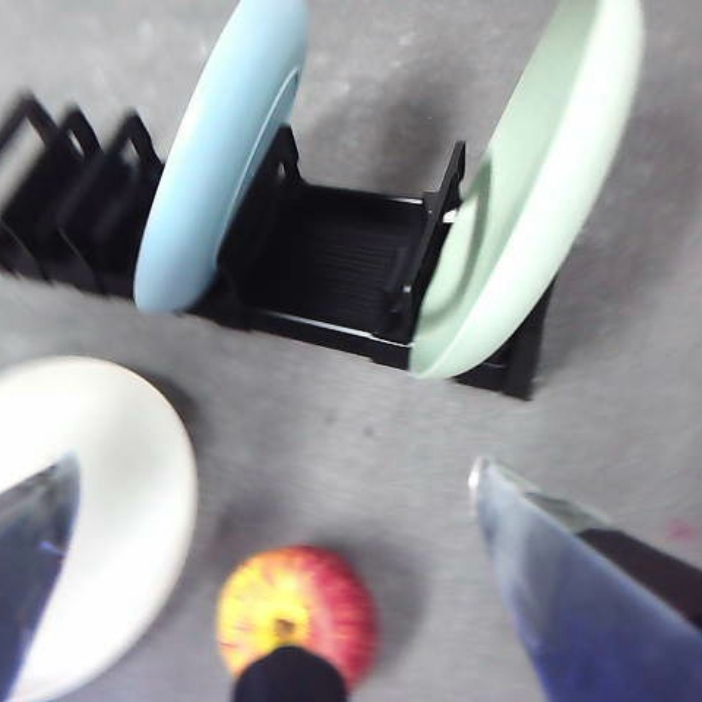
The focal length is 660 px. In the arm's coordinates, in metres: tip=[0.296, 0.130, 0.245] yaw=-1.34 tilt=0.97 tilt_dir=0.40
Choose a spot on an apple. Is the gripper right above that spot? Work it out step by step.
Apple: at (294, 595)
Where the gripper would land: (374, 639)
Error right in the picture ≈ -0.031 m
Error up in the picture ≈ 0.016 m
Picture right, in the arm's axes = (cos(yaw), sin(yaw)) = (cos(-1.34), sin(-1.34)) = (0.229, -0.973)
Picture up, in the arm's axes = (-sin(yaw), cos(yaw)) = (0.973, 0.229)
Move = error right * picture right + error up * picture up = -0.031 * (0.229, -0.973) + 0.016 * (0.973, 0.229) = (0.008, 0.034) m
Goal = tip + move = (0.296, 0.130) + (0.008, 0.034) = (0.304, 0.164) m
Length of the move = sqrt(0.008^2 + 0.034^2) = 0.035 m
Lined up (within 0.02 m)? 0.035 >= 0.02, so no
